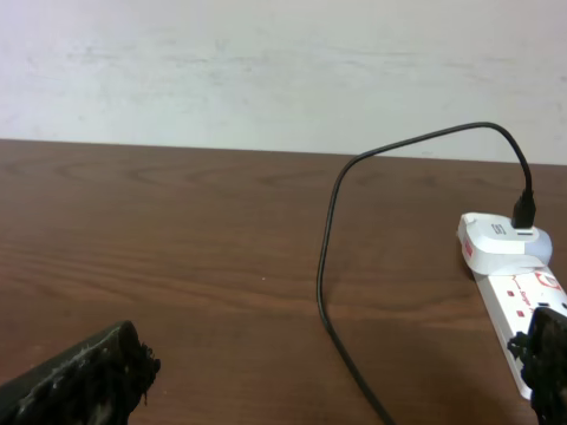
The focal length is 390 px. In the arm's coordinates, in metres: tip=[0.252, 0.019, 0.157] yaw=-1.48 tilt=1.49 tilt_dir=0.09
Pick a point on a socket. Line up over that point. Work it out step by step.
Socket: pixel (515, 283)
Where the gripper would land: below the image
Error right in the image ~ 0.161 m
Error up in the image ~ 0.185 m
Image right, in the arm's axes = (cos(yaw), sin(yaw)) = (cos(-1.48), sin(-1.48)) = (0.091, -0.996)
Image up, in the arm's axes = (-sin(yaw), cos(yaw)) = (0.996, 0.091)
Move = error right * image right + error up * image up = 0.161 * (0.091, -0.996) + 0.185 * (0.996, 0.091) = (0.199, -0.144) m
Goal = tip + move = (0.252, 0.019) + (0.199, -0.144) = (0.451, -0.125) m
Length of the move = sqrt(0.199**2 + (-0.144)**2) = 0.246 m
Lined up to begin with (within 0.02 m)? 0.246 >= 0.02, so no
